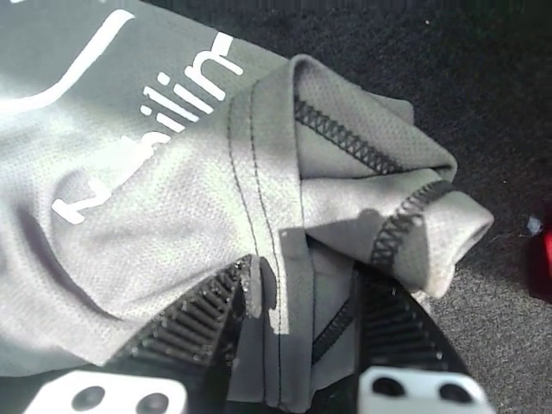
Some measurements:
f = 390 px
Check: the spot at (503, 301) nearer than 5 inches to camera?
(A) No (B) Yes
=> (A)
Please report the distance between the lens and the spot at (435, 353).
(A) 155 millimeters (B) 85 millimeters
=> (B)
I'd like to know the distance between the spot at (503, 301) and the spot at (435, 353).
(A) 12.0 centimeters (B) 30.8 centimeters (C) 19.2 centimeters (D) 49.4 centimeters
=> (A)
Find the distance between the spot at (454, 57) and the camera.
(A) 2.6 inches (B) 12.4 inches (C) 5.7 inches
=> (C)
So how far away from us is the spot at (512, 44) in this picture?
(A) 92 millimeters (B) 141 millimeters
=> (B)
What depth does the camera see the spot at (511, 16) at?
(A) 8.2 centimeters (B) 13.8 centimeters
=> (B)
